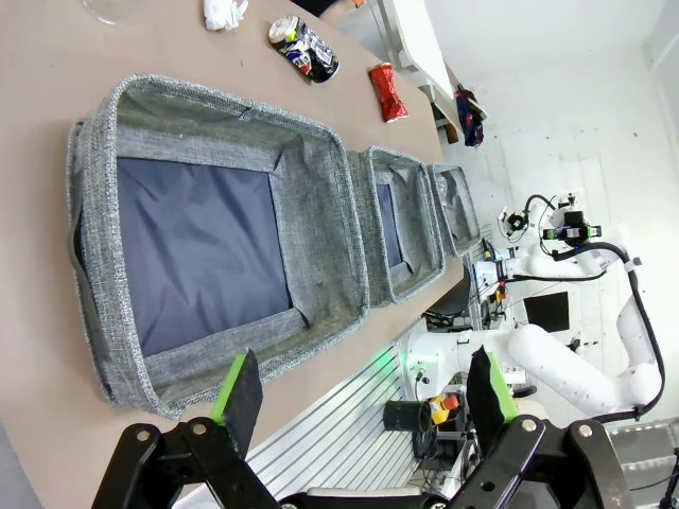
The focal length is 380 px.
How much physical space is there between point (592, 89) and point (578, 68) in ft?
0.803

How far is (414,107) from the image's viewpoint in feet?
3.292

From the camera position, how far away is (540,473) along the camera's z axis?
0.291 ft

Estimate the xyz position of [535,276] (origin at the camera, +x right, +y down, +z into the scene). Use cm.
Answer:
(107.3, 9.0, 197.5)

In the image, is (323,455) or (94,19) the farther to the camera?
(323,455)

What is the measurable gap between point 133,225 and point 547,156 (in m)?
3.680

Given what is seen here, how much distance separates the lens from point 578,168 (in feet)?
9.902

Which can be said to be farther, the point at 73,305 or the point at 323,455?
the point at 323,455

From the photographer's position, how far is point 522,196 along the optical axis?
334.2cm

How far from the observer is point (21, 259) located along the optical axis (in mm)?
196

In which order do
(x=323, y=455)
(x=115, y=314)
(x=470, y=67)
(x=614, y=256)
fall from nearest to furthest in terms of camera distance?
1. (x=115, y=314)
2. (x=323, y=455)
3. (x=614, y=256)
4. (x=470, y=67)

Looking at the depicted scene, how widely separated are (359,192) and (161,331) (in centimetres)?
30.4

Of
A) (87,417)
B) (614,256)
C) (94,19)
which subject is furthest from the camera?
(614,256)

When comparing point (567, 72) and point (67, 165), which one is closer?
point (67, 165)

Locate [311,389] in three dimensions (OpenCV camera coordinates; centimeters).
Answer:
(-4.0, 16.0, 45.5)

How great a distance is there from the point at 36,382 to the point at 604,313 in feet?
12.270

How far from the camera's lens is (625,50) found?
2.526 m

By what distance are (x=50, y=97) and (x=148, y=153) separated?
0.102 m

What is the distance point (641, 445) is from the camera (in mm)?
2639

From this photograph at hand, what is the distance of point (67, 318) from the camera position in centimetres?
22.2

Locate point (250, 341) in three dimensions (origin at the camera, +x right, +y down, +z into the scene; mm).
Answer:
(-92, 81, 369)

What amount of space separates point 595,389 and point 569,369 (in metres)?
0.090

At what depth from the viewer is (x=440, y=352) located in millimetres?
1001
